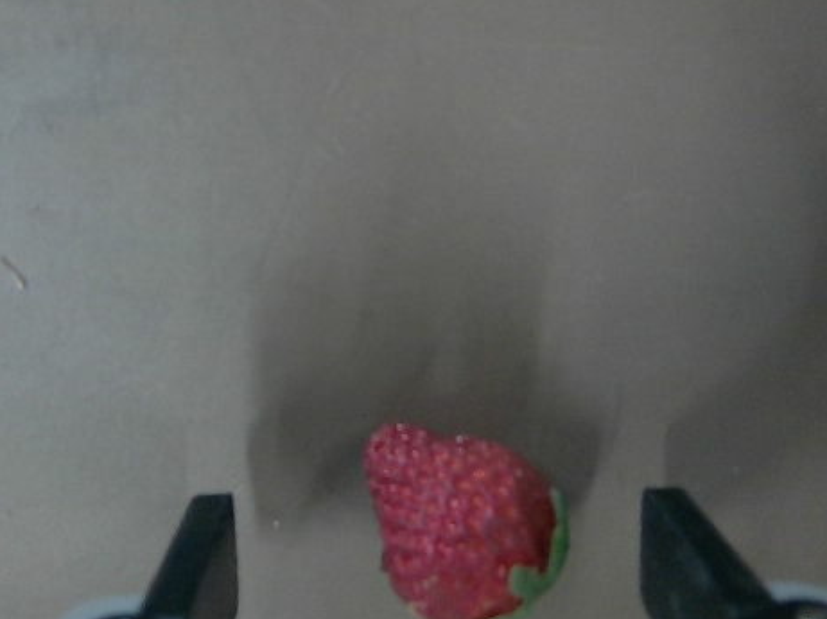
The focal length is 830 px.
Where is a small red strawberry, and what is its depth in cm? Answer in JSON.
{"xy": [470, 519], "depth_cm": 13.2}
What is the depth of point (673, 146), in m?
0.14
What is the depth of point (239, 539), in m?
0.16
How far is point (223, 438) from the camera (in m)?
0.15
